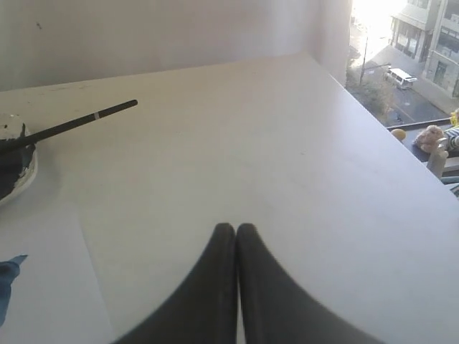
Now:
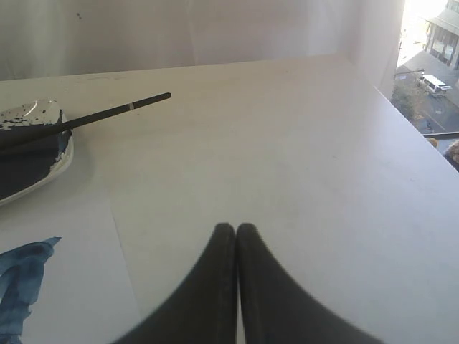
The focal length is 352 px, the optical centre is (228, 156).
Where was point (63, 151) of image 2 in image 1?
[27, 166]
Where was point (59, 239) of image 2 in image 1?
[26, 256]
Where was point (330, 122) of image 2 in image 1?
[296, 121]
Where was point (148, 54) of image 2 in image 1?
[113, 62]
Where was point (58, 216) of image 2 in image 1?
[23, 233]
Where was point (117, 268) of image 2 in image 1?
[86, 283]
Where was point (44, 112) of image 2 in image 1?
[5, 126]
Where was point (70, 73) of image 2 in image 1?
[34, 85]
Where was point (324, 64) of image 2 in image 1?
[290, 63]
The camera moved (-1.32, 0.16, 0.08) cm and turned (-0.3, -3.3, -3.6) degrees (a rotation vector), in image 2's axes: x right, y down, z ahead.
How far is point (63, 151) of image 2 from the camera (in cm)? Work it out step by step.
Same point in image 1: (27, 166)
Lens distortion: small
Corrected for the turn = (27, 166) rotated by (0.3, 3.3, 3.6) degrees = (53, 152)
Disparity in x = 53 - 63 = -10 px
Pixels from centre = 53 - 228 = -175 px
Depth = (focal length × move right - pixels from centre × move ahead) / disparity = (352 × (-1.32) - (-175) × 0.08) / (-10) = (-464.64 - (-14)) / (-10) = -450.64 / (-10) = 45.1 cm
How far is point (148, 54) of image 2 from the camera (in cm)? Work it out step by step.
Same point in image 1: (113, 62)
Lens distortion: small
Corrected for the turn = (113, 62) rotated by (0.3, 3.3, 3.6) degrees = (141, 55)
Disparity in x = 141 - 148 = -7 px, too small to triangulate
Depth ≈ 77.8 cm
